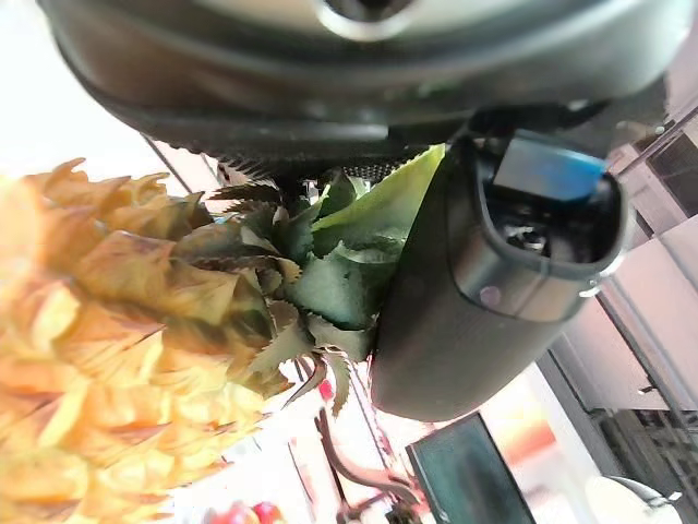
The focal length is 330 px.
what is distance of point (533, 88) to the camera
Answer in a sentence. From the viewpoint of this photo, point (533, 88) is 4.6 centimetres away.
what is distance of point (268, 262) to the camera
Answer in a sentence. From the viewpoint of this photo, point (268, 262) is 8.4 centimetres away.
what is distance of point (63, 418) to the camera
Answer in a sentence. From the viewpoint of this photo, point (63, 418) is 6.9 centimetres away.
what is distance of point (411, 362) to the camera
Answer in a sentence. From the viewpoint of this photo, point (411, 362) is 7.7 centimetres away.
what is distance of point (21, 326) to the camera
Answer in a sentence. From the viewpoint of this photo, point (21, 326) is 6.6 centimetres away.
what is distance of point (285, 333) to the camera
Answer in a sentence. From the viewpoint of this photo, point (285, 333) is 8.4 centimetres away.
